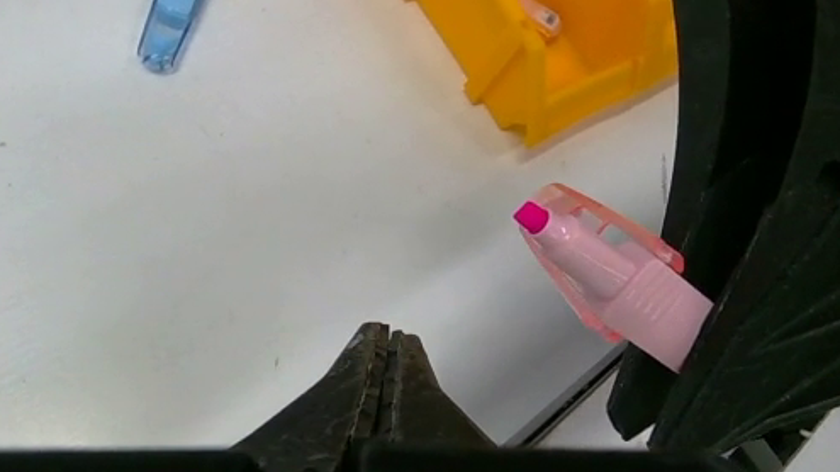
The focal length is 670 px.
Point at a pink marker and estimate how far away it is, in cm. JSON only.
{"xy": [625, 289], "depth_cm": 14.3}
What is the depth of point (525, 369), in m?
0.403
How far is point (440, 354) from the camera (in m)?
0.386
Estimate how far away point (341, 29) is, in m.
0.436
